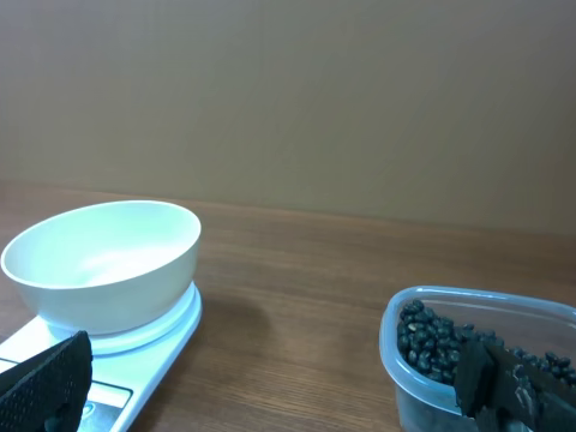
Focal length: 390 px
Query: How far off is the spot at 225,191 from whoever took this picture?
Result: 68 cm
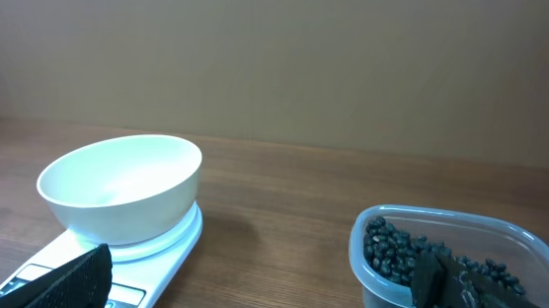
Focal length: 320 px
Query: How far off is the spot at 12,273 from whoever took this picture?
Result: 34 cm
